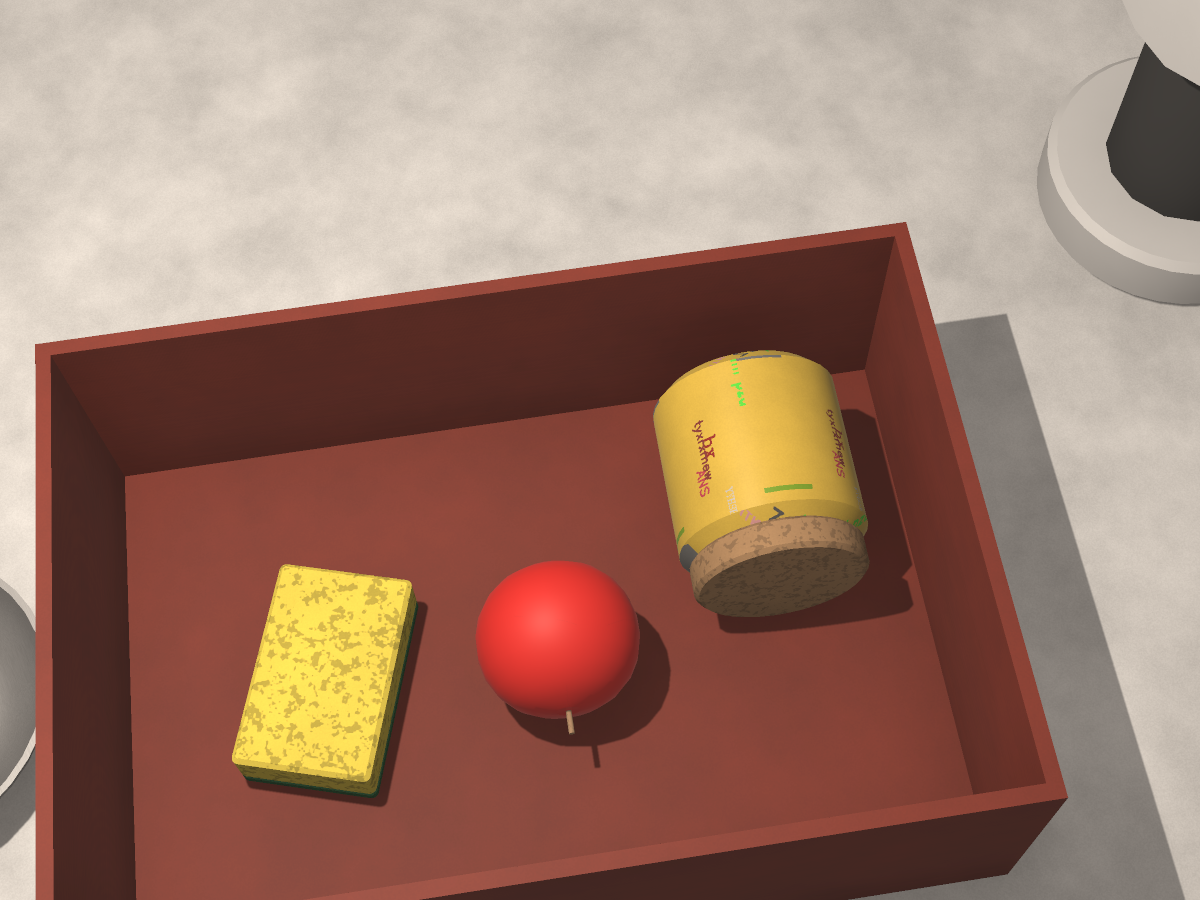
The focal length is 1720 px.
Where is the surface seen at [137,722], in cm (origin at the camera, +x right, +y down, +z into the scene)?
(-21.0, 12.4, 78.0)

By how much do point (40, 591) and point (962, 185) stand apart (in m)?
0.509

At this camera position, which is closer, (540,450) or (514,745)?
(514,745)

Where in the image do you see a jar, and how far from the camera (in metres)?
(761, 484), 0.733 metres

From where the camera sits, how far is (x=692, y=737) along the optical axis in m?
0.770

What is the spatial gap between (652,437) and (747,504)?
4.68 inches

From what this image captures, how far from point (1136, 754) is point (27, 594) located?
51.6 cm

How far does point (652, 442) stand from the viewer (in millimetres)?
838

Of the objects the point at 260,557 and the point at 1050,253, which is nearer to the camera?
the point at 260,557

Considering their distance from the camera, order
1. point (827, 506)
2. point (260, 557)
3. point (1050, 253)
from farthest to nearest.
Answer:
point (1050, 253), point (260, 557), point (827, 506)

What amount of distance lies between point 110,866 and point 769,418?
334 mm

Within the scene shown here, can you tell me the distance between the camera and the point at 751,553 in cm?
72.6

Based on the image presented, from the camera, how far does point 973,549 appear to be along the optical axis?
2.277ft

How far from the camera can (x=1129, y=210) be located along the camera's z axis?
2.805 feet

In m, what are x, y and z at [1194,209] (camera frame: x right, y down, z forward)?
(0.292, -0.118, 0.844)

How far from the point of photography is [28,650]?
2.553ft

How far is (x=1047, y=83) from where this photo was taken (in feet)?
3.071

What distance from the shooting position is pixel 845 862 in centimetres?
67.5
